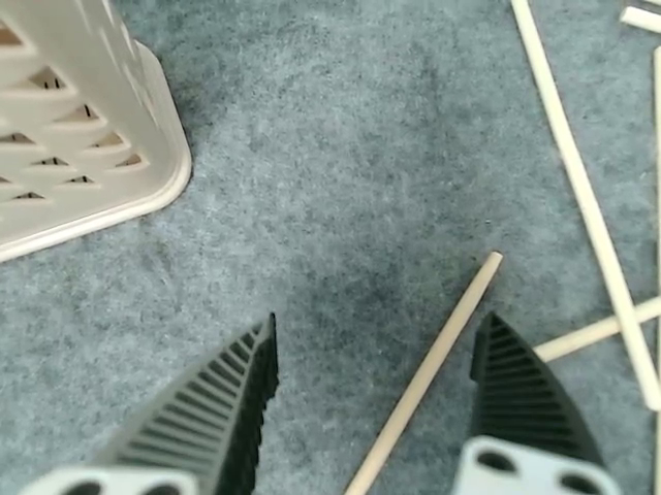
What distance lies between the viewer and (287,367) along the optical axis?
0.514ft

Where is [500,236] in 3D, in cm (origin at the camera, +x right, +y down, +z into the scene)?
(6.0, -0.4, 16.2)

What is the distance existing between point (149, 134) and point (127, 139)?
1.0 centimetres

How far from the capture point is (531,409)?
8.7 centimetres

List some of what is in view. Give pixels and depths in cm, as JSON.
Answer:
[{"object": "lone chopstick", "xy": [433, 371], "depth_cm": 15.3}, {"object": "basket", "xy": [84, 134], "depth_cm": 11.3}]

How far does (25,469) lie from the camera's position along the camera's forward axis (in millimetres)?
154

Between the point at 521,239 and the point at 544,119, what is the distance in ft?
0.147

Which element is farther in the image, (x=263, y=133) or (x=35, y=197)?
(x=263, y=133)

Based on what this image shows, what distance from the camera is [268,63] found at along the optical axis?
0.565ft

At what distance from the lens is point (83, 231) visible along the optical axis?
16.0cm

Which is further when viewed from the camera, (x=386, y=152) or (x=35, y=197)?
(x=386, y=152)

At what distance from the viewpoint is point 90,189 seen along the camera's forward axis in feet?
0.461

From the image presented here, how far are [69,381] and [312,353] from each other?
0.082 m

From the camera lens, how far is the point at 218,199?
0.165m

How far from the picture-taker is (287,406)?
0.509 ft

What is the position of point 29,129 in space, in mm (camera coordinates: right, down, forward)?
(-66, -26, 105)

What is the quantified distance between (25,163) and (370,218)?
0.335 feet
